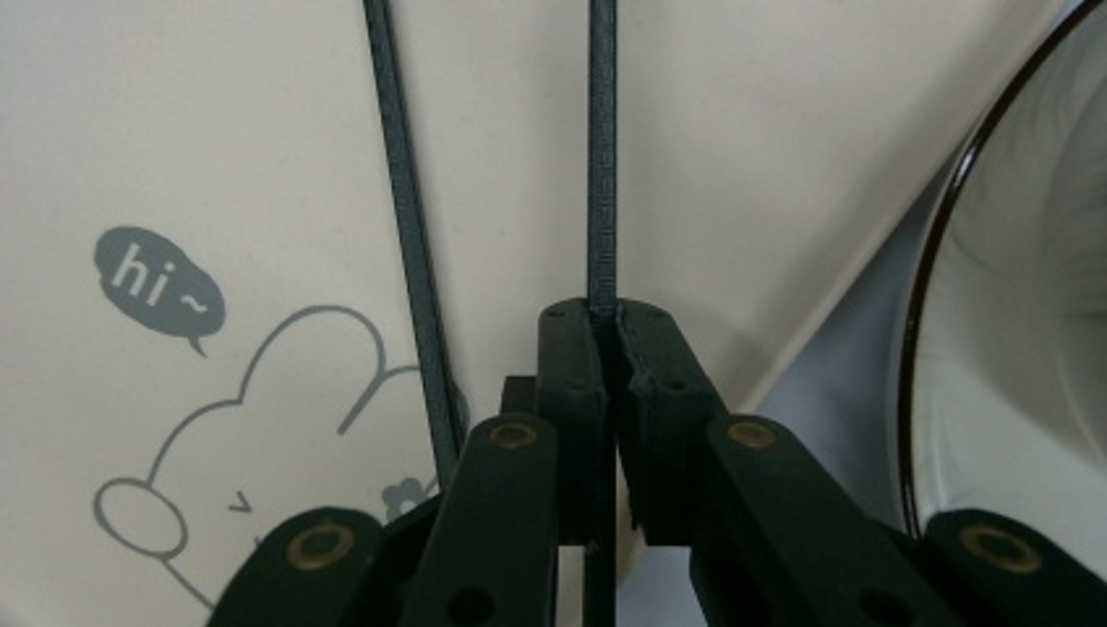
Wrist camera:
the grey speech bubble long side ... 3.4 centimetres.
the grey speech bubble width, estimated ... 1.8 centimetres.
